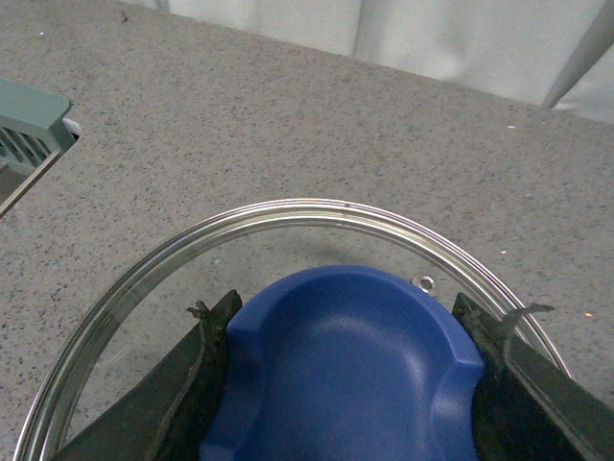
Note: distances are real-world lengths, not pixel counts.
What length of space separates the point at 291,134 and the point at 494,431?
25.6cm

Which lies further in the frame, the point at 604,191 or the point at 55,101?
the point at 55,101

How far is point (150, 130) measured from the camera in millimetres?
298

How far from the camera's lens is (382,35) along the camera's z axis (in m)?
0.352

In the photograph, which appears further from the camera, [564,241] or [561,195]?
[561,195]

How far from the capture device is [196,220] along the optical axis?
251 mm

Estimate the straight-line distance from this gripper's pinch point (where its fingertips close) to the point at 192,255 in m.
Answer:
0.070

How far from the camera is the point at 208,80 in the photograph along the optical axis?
0.335m

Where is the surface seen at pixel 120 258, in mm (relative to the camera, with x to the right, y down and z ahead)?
(-114, 14, 234)

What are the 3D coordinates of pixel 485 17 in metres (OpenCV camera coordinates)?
(0.146, -0.177, 0.308)

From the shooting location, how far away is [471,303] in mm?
94

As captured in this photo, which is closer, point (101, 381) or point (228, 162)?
point (101, 381)

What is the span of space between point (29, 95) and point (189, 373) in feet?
1.142

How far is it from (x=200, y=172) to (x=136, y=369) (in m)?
0.139

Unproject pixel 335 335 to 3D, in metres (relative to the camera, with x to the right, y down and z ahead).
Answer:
(0.007, 0.024, 0.091)

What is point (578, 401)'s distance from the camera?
0.212ft

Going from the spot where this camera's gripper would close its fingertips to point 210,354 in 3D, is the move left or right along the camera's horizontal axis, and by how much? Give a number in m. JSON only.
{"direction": "left", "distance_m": 0.030}

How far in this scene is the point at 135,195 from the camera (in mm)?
262

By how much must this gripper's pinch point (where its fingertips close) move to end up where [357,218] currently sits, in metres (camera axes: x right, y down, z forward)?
(0.010, -0.025, 0.049)

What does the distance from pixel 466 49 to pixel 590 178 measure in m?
0.148

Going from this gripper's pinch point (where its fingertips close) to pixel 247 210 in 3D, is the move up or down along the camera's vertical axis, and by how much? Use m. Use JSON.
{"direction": "up", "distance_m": 0.028}

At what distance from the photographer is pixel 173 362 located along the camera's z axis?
0.072m

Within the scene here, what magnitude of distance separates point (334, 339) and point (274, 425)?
2.3 cm

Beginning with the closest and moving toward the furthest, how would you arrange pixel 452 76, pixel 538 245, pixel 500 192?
pixel 538 245 → pixel 500 192 → pixel 452 76

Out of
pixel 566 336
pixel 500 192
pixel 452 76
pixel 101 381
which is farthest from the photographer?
pixel 452 76

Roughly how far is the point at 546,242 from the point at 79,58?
416mm

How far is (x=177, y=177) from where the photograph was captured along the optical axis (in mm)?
272
